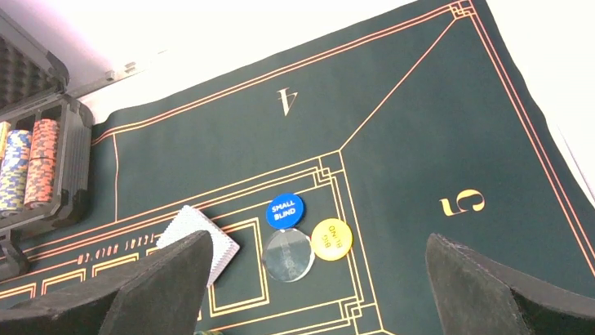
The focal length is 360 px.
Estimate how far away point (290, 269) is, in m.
0.414
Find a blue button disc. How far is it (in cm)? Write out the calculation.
Location: (283, 212)
Endpoints: (271, 225), (299, 197)
Span in the image = sqrt((299 - 271)^2 + (225 - 197)^2) = 40 px
Real span ≈ 4.9 cm
Distance = focal length * real span / span in the image = 360 * 4.9 / 40 = 44.1 cm
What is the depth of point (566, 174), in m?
0.370
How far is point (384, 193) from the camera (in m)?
0.417
